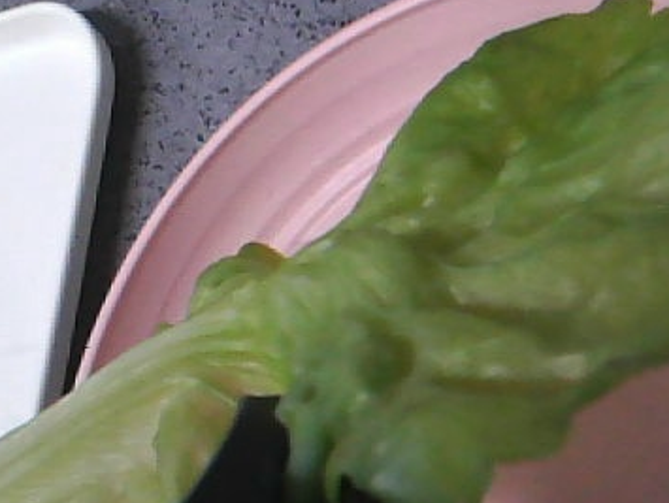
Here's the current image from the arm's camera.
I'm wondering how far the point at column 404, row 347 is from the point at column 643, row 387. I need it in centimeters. 8 centimeters
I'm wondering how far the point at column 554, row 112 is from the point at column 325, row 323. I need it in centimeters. 5 centimeters
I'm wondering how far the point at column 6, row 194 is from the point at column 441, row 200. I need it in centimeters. 18 centimeters
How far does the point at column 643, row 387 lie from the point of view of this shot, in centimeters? 17 centimeters
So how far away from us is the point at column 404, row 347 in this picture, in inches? 4 inches
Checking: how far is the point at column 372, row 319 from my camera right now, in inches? 4 inches
